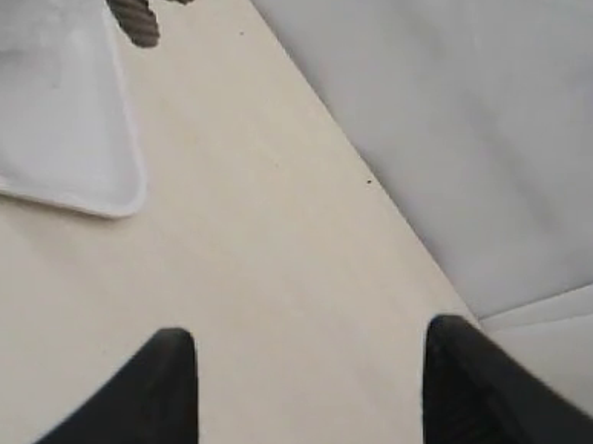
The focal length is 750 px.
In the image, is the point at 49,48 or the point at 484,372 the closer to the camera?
the point at 484,372

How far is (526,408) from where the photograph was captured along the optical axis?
0.286ft

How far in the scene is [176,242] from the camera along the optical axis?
1.391 ft

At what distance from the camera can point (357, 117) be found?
730 millimetres

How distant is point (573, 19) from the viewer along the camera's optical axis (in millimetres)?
643

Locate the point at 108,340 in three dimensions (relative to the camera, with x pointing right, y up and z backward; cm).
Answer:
(-8.6, -5.4, -34.5)

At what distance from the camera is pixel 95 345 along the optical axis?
0.338 m

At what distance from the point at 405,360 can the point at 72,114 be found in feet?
1.110

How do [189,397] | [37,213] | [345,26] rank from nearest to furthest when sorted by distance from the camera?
1. [189,397]
2. [37,213]
3. [345,26]

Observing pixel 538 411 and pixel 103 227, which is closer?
pixel 538 411

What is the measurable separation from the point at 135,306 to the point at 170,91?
17.7 cm

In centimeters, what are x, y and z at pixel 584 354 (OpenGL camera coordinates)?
(29.4, -13.5, -78.8)

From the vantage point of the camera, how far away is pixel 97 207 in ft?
1.212

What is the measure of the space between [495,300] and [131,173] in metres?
0.500

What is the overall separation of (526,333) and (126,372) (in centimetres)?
74.7

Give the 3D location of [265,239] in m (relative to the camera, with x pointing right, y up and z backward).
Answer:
(-0.021, -0.012, -0.509)

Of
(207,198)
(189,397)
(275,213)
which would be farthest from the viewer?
(275,213)

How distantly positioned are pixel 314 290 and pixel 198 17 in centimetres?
22.9

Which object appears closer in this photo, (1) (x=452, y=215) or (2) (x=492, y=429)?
(2) (x=492, y=429)

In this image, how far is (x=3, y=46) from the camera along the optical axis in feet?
1.099

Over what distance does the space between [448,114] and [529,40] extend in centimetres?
9.6

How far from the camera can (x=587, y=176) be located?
27.81 inches

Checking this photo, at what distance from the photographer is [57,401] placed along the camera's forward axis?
30.8cm
